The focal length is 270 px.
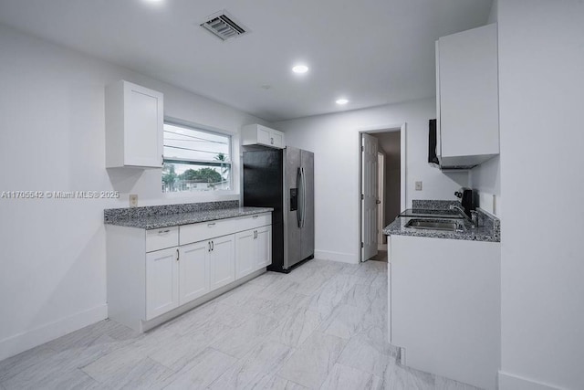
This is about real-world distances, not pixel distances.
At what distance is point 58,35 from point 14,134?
0.85 m

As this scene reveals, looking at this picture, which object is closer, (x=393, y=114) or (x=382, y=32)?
(x=382, y=32)

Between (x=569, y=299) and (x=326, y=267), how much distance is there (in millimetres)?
2869

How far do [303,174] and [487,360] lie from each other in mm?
3014

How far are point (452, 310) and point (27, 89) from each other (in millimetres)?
3476

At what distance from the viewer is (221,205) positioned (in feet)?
12.4

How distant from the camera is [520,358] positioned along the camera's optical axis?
4.96 ft

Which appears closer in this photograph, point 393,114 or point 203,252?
point 203,252

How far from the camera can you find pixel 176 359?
6.21 ft

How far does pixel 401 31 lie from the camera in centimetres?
209

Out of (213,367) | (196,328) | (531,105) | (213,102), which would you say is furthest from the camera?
(213,102)

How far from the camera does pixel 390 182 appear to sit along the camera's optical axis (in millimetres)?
6168

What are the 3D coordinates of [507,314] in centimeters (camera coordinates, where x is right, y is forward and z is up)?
(125, 154, -69)

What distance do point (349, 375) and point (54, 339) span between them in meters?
2.35

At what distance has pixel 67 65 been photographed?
2303mm

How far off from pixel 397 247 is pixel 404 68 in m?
1.93

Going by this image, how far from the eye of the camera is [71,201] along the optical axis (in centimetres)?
232

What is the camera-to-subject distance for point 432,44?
2.28 m

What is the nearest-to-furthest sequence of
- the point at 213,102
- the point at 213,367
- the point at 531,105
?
the point at 531,105 → the point at 213,367 → the point at 213,102

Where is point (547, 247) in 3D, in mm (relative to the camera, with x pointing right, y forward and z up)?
(1392, 1457, -284)

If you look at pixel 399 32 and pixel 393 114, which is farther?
pixel 393 114

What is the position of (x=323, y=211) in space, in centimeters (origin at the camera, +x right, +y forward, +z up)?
(53, 450, -28)

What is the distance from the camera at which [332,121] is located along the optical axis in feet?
14.5
